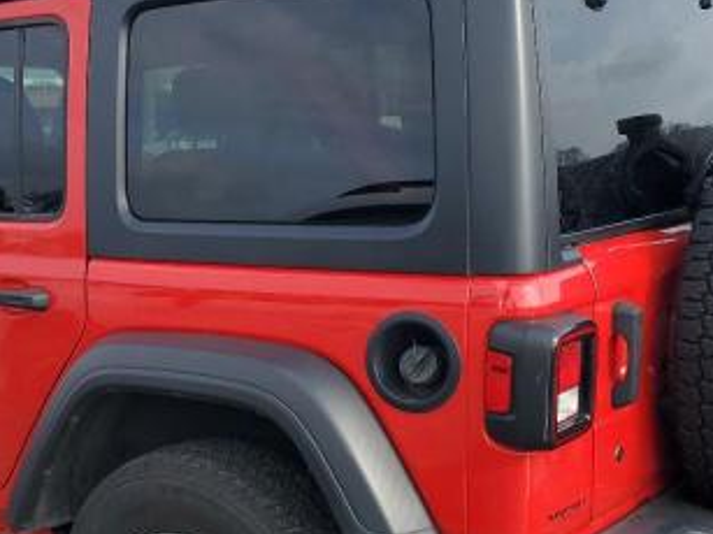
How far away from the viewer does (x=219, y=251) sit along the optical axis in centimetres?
249

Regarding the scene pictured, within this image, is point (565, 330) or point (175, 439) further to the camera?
point (175, 439)

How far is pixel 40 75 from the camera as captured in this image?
289 cm

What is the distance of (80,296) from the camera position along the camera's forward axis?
2.71 meters

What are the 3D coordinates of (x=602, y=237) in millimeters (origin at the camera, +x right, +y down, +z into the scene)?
(496, -56, 2478)

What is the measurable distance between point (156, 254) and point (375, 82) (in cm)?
63

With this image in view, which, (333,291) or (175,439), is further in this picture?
(175,439)

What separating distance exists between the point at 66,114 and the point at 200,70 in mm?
412

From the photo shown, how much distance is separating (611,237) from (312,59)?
72cm

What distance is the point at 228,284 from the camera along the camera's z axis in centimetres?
246

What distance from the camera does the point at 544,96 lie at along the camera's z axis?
2.26 meters

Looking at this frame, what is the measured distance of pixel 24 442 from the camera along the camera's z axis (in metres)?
2.84

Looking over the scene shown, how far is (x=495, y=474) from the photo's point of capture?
2186mm

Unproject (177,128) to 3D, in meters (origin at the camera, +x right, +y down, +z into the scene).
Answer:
(-0.40, -0.31, 2.63)

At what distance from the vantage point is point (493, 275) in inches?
85.1

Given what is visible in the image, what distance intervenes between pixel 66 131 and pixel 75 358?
55 centimetres

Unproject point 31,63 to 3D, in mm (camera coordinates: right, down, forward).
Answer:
(-813, -510, 2912)

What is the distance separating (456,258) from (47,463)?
46.8 inches

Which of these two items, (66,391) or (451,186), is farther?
(66,391)

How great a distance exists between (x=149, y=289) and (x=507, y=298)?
847 mm

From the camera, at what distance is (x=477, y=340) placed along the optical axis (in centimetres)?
216
